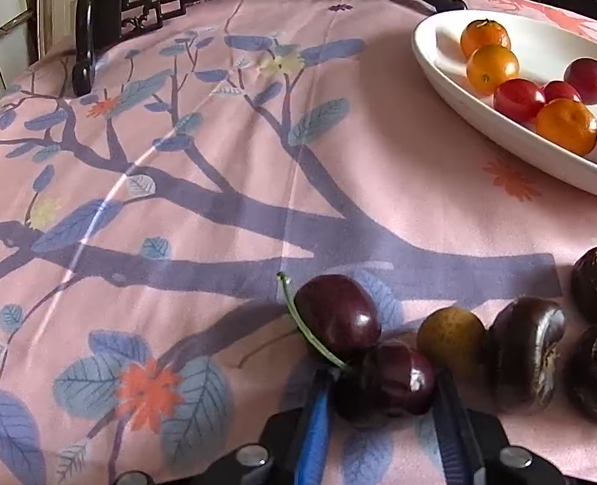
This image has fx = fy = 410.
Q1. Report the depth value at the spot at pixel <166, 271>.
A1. About 167 mm.

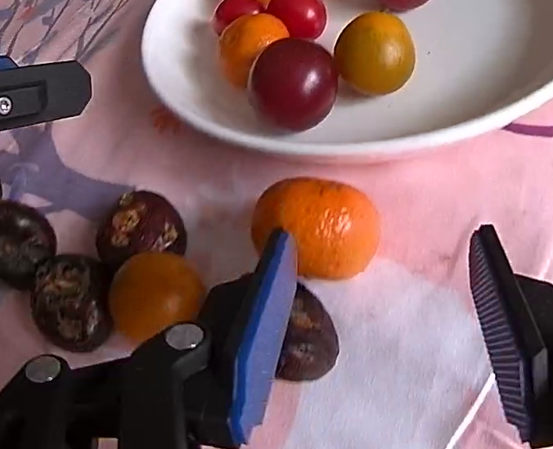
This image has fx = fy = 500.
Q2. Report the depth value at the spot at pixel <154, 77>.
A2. About 230 mm.

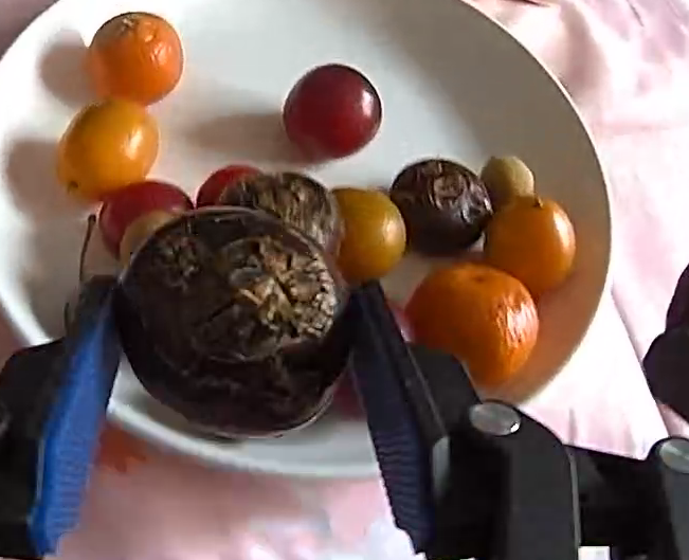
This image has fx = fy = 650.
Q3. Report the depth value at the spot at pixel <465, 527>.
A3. About 77 mm.

